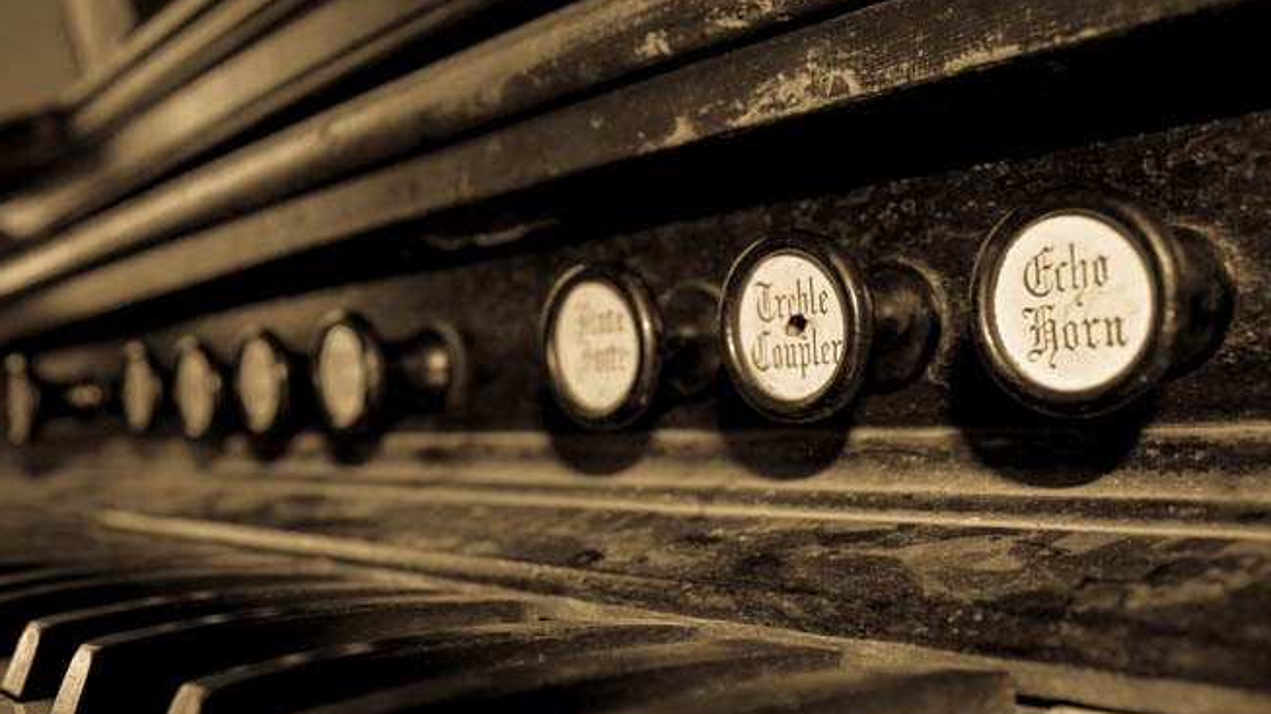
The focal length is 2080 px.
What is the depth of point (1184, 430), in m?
0.260
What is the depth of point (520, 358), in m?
0.374
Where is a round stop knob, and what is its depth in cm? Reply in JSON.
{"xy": [1094, 302], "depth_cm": 26.0}
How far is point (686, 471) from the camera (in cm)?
33.1
